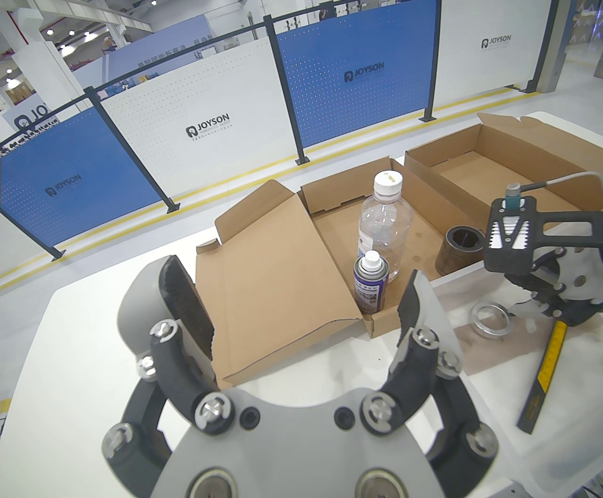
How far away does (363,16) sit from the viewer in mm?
1682

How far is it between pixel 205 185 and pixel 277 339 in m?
2.445

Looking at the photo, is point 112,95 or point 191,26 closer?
point 112,95

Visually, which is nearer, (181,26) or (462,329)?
(462,329)

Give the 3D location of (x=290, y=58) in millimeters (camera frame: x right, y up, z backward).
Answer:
(-51, 1660, -1797)

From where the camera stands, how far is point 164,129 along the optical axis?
1.926m

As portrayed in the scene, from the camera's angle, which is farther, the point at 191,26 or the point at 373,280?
the point at 191,26

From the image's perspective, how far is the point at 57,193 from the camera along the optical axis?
79.20 inches

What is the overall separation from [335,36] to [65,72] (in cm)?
234.0

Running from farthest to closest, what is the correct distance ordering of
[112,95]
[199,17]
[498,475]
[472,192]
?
[199,17] → [112,95] → [472,192] → [498,475]

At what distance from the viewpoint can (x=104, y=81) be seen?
1.751 meters

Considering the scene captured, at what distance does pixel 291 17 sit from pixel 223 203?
165.5 centimetres

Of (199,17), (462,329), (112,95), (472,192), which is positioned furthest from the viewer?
(199,17)

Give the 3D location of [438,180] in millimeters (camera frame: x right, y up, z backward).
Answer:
(269, 149, -420)

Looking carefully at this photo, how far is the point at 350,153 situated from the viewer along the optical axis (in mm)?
2279

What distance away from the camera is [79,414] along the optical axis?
343mm

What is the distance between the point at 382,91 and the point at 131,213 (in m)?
2.901

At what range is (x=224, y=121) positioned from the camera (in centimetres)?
200.6

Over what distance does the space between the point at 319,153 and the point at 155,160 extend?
5.313 ft

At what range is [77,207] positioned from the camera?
2.155 m

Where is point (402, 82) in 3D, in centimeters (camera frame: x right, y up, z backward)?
(102.7, 171.4, -210.1)

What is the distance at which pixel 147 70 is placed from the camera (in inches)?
66.06

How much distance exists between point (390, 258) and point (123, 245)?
268.5 centimetres
